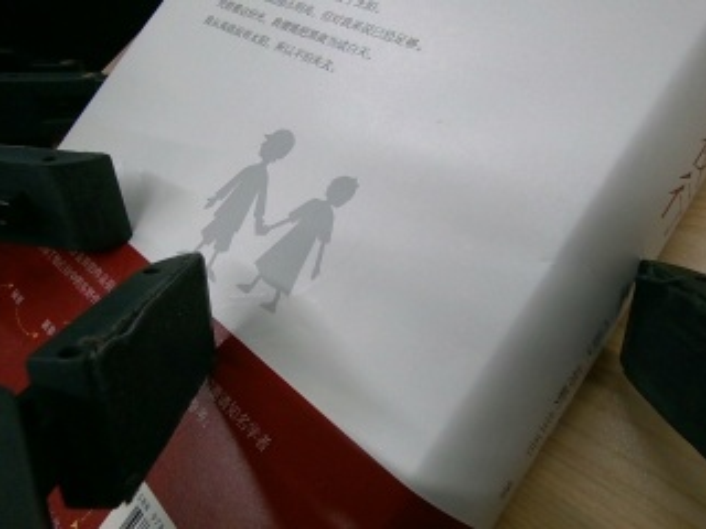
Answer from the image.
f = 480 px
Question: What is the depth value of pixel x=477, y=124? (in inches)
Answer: 3.9 in

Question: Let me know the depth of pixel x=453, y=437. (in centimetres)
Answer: 8.2 cm

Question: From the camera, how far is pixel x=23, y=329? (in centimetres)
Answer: 12.1 cm

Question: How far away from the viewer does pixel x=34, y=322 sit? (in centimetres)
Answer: 12.1 cm

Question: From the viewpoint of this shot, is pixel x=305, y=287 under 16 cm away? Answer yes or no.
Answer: yes

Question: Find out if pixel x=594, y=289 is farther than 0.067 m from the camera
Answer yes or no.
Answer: yes

